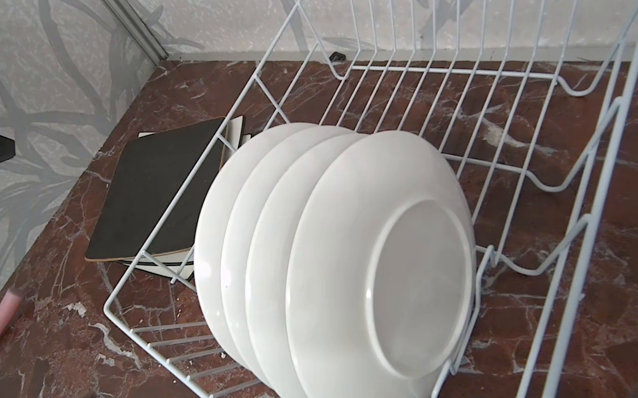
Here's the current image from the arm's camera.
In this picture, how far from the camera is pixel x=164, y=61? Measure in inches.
30.1 in
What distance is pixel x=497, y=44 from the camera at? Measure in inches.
19.1 in
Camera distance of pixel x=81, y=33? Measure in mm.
675 mm
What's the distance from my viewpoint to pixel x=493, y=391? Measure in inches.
11.9 in
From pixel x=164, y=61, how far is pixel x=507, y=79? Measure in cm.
65.3 cm
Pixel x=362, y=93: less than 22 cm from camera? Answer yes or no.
no
